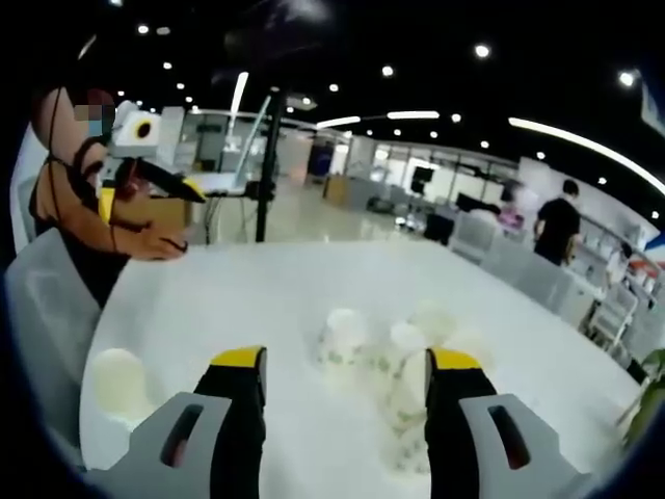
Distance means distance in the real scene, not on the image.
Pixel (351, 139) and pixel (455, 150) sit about 2.9 m from each other.
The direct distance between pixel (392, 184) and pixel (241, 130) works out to 4.6 m.
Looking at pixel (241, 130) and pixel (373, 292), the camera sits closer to pixel (373, 292).
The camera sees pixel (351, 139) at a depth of 5.6 m.
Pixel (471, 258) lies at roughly 2.0 m from the camera.
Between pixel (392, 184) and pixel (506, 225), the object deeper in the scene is pixel (392, 184).
